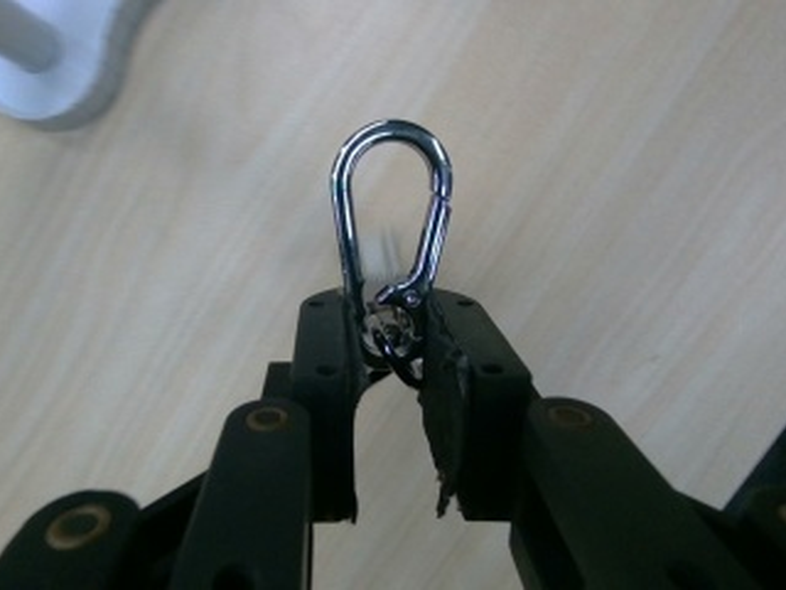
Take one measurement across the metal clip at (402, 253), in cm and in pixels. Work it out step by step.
Real size ≈ 2.2 cm
Edges: (340, 253), (440, 253)
Apparent size = 440 − 340 = 100 px
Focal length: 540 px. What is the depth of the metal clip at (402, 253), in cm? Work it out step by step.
Distance from the camera = focal length × real size / apparent size = 540 × 2.2 / 100 = 11.9 cm
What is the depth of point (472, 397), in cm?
7.7
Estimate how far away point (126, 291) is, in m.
0.225
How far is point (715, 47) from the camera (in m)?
0.203
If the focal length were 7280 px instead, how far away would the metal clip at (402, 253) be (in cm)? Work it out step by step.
Distance from the camera = focal length × real size / apparent size = 7280 × 2.2 / 100 = 160.2 cm
